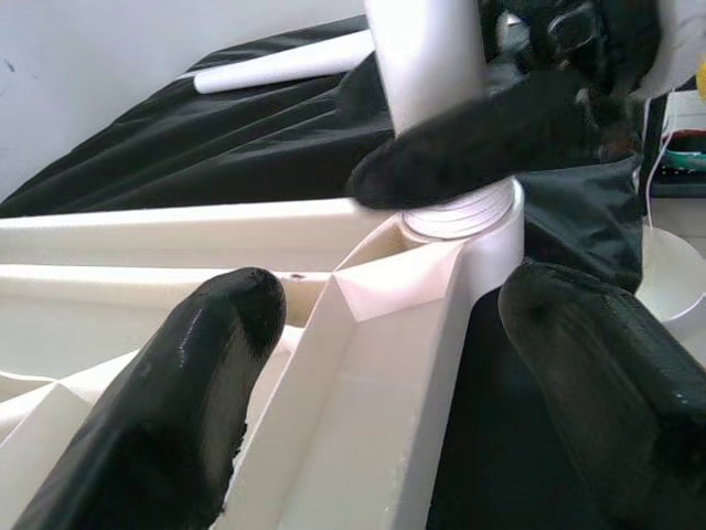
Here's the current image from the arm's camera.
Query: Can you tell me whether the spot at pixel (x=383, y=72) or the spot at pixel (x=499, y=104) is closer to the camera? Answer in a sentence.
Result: I'd say the spot at pixel (x=499, y=104).
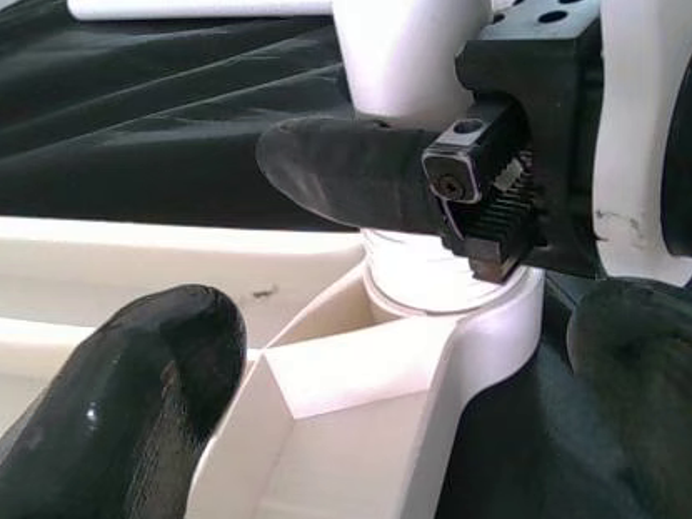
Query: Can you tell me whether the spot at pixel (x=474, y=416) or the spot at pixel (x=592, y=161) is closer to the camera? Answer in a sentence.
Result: I'd say the spot at pixel (x=592, y=161).
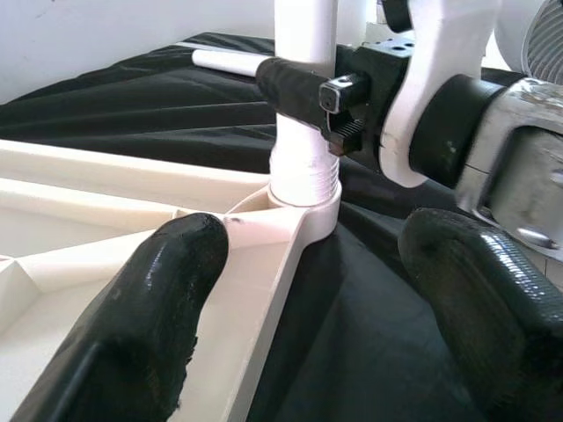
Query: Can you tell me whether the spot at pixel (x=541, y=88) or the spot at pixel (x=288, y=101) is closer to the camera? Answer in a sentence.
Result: I'd say the spot at pixel (x=541, y=88).
